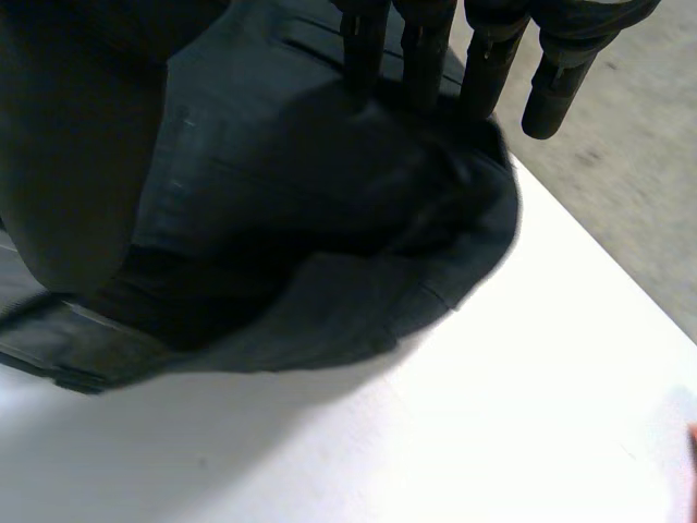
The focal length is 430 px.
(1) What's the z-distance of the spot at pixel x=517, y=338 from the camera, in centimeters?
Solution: 31.0
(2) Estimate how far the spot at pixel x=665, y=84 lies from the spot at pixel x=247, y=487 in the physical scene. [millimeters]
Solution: 667
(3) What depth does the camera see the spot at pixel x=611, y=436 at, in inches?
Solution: 12.0
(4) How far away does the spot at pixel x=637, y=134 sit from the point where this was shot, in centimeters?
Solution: 57.5
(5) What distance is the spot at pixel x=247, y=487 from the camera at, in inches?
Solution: 6.4
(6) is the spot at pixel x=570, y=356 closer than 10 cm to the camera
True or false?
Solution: false
